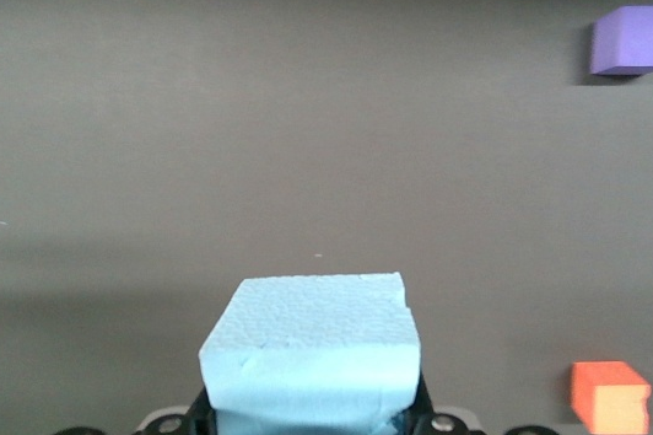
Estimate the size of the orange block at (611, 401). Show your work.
Real size ≈ 8.4 cm
Endpoints: (611, 361), (611, 434)
Size in pixels = 434 - 361 = 73 px
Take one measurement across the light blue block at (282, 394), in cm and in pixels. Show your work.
Real size ≈ 5.6 cm
Endpoints: (209, 394), (414, 394)
Size in pixels = 414 - 209 = 205 px
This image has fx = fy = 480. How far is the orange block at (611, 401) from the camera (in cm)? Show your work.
Distance = focal length * real size / size in pixels = 480 * 8.4 / 73 = 55.2 cm
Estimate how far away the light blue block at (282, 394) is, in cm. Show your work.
Distance = focal length * real size / size in pixels = 480 * 5.6 / 205 = 13.1 cm
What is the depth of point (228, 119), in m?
0.580
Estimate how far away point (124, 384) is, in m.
0.645
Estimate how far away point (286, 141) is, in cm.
57.9
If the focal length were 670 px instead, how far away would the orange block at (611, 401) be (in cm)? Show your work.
Distance = focal length * real size / size in pixels = 670 * 8.4 / 73 = 77.1 cm
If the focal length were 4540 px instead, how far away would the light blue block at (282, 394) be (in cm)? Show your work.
Distance = focal length * real size / size in pixels = 4540 * 5.6 / 205 = 124.0 cm
